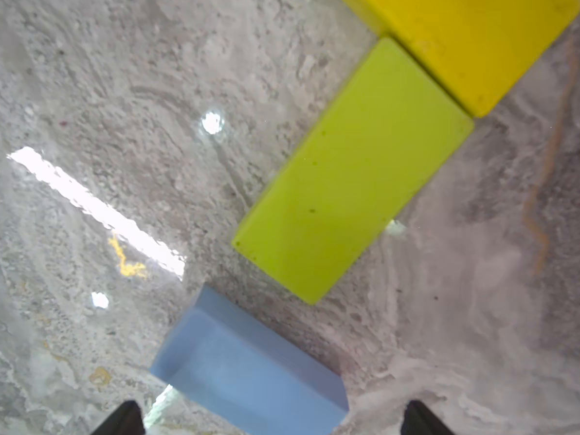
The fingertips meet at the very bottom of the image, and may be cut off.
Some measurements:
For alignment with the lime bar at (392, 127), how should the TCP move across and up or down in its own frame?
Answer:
29 mm right and 74 mm up
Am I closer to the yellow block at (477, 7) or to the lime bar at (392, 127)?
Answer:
the lime bar
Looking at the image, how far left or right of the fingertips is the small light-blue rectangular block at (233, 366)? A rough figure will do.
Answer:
11 mm left
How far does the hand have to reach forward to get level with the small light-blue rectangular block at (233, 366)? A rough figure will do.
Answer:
11 mm
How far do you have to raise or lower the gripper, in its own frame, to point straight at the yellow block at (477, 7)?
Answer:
97 mm up
